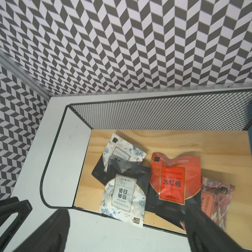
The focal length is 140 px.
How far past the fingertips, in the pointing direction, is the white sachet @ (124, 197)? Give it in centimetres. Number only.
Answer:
10.2
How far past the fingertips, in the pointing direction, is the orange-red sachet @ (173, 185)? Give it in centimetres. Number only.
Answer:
9.7
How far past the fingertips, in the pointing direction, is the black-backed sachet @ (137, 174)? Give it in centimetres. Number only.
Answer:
12.2
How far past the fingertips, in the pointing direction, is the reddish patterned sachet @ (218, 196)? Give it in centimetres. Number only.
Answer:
7.5
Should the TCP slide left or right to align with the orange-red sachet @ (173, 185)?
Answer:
right
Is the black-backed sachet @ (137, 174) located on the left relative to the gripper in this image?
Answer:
no
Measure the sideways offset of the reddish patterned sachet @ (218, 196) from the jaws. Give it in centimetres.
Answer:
right by 14.1
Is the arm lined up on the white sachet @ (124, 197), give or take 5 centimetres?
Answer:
no
